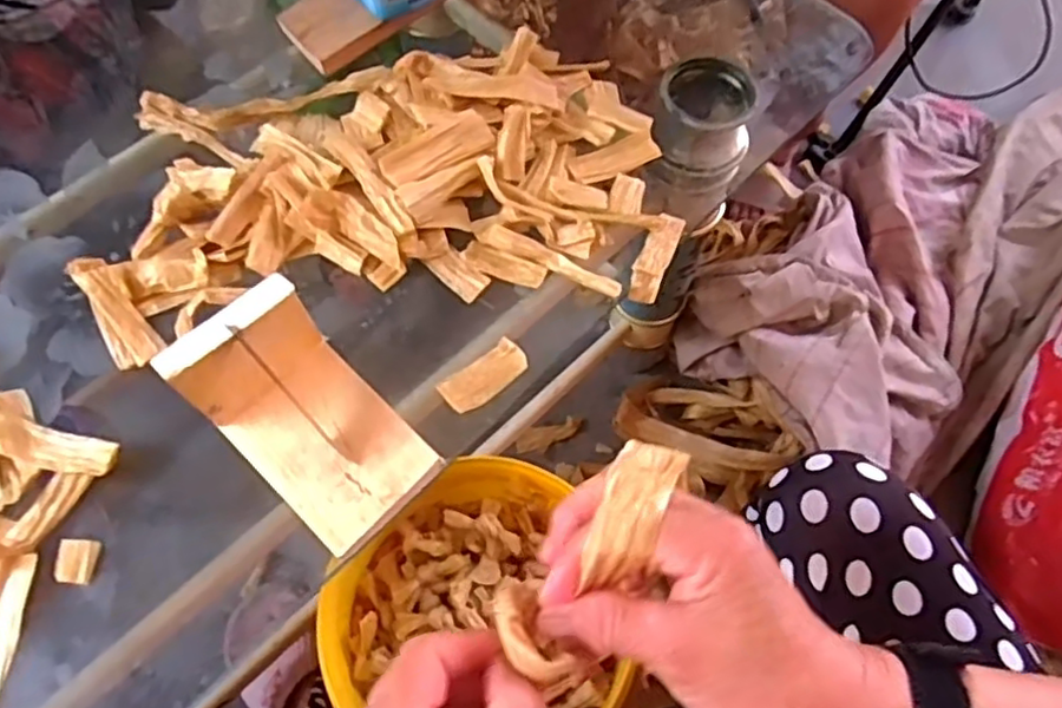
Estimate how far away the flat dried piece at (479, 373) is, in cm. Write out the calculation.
Endpoints: (447, 405), (522, 350)
Physical size ≈ 5.7 cm
Size in pixels = sqrt((522 - 447)^2 + (405 - 350)^2) = 93 px
Focal length ≈ 760 px
Distance from the camera = focal length * physical size / size in pixels = 760 * 5.7 / 93 = 46.6 cm
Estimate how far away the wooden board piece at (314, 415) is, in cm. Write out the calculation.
Endpoints: (212, 315), (396, 514)
Physical size ≈ 14.3 cm
Size in pixels = sqrt((396 - 212)^2 + (514 - 315)^2) = 271 px
Distance from the camera = focal length * physical size / size in pixels = 760 * 14.3 / 271 = 40.1 cm
